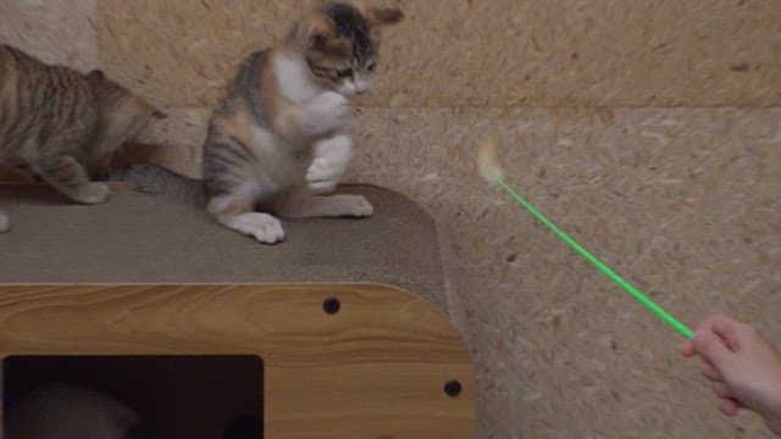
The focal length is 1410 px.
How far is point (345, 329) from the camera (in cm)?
108.5
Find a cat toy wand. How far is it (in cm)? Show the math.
Location: (497, 178)
Edge pixels: (477, 156), (690, 339)
Size in the image = √((690 − 477)² + (339 − 156)²) = 281 px
True size ≈ 29.0 cm
Distance from the camera = focal length × true size ÷ size in the image = 1410 × 29.0 ÷ 281 = 145.5 cm
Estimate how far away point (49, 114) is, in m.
1.335
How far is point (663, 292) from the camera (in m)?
1.473
